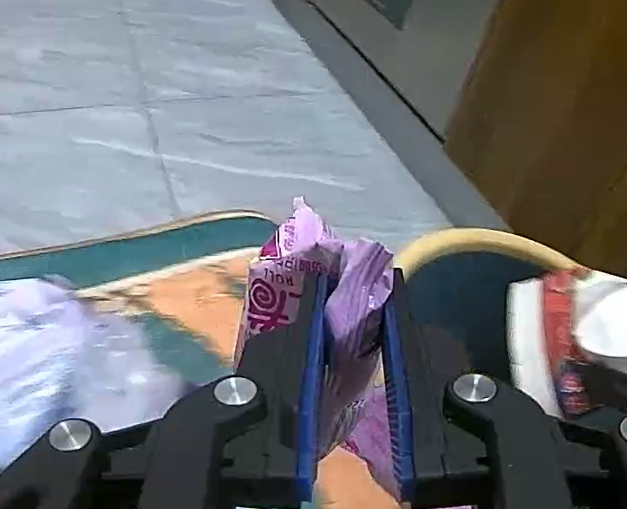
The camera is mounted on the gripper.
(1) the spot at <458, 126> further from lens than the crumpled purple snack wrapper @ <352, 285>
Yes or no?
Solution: yes
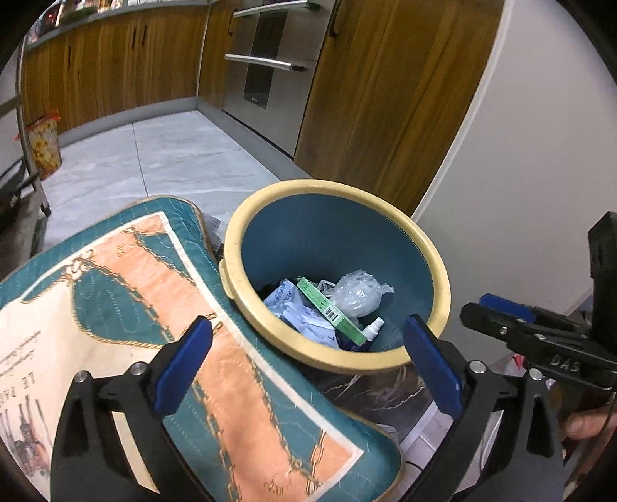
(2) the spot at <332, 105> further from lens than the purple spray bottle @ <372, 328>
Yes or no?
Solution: yes
